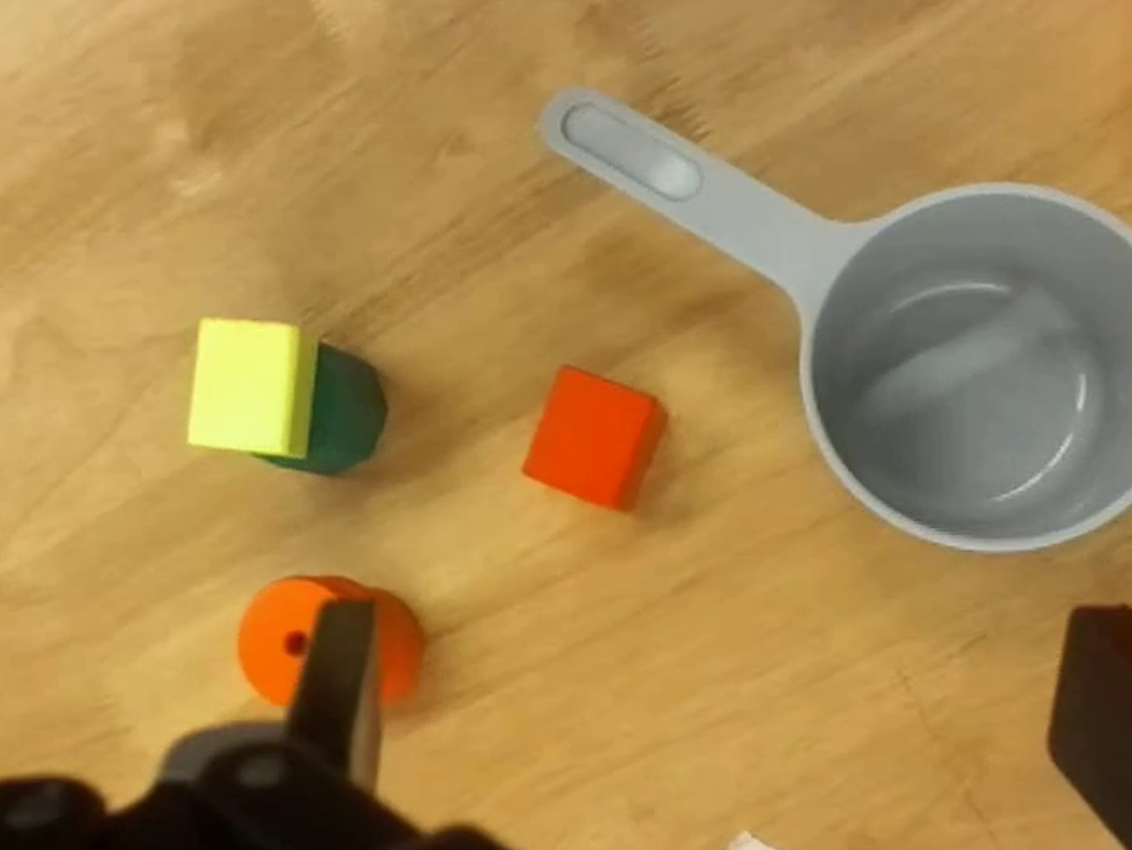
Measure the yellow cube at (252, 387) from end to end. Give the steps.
Physical size ~ 3.3 cm
Opposite edges: (246, 450), (260, 323)
Size in the image = sqrt((260 - 246)**2 + (450 - 323)**2) = 128 px
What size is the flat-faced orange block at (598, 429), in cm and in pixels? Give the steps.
Physical size ~ 3.2 cm
Opposite edges: (574, 494), (617, 382)
Size in the image = sqrt((617 - 574)**2 + (494 - 382)**2) = 120 px
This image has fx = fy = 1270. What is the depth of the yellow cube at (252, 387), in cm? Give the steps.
Distance from the camera = focal length * physical size / size in the image = 1270 * 3.3 / 128 = 32.7 cm
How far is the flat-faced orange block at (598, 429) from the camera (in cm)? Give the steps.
Distance from the camera = focal length * physical size / size in the image = 1270 * 3.2 / 120 = 33.9 cm
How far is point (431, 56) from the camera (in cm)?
39.4
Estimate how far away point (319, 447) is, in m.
0.357
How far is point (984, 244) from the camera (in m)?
0.328
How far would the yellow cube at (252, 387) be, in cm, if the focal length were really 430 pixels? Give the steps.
Distance from the camera = focal length * physical size / size in the image = 430 * 3.3 / 128 = 11.1 cm
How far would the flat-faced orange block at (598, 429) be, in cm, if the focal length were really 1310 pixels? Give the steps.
Distance from the camera = focal length * physical size / size in the image = 1310 * 3.2 / 120 = 34.9 cm
